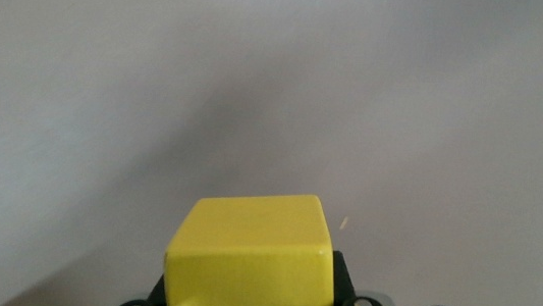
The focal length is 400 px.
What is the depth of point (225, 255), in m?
0.114
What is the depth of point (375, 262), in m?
0.355
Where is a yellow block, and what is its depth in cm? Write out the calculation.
Location: (249, 288)
Edges: (165, 282), (332, 282)
Size in pixels = 332 - 165 = 167 px
Actual size ~ 4.9 cm
Depth = focal length * actual size / size in pixels = 400 * 4.9 / 167 = 11.7 cm
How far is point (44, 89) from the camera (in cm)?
30.5
